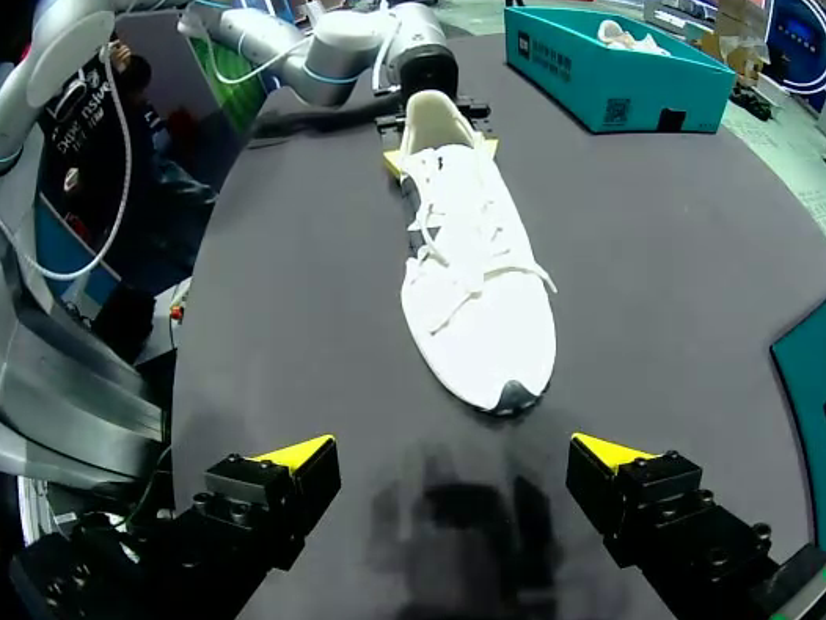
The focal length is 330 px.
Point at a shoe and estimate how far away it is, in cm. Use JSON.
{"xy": [475, 305], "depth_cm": 21.2}
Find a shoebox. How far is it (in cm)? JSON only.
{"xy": [619, 90], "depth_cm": 32.8}
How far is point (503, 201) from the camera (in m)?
0.25
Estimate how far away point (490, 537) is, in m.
0.19
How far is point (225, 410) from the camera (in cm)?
26.1
